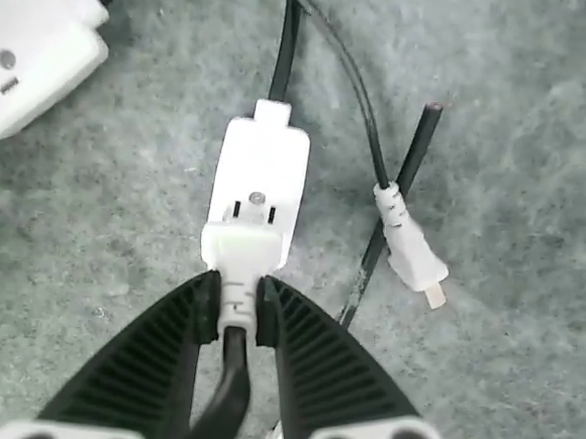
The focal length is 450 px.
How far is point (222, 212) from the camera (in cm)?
14.8
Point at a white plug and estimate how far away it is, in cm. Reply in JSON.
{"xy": [25, 49], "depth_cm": 13.7}
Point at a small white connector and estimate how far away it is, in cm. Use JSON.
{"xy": [414, 261], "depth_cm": 16.1}
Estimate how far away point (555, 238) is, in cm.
18.0
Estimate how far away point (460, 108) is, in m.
0.165
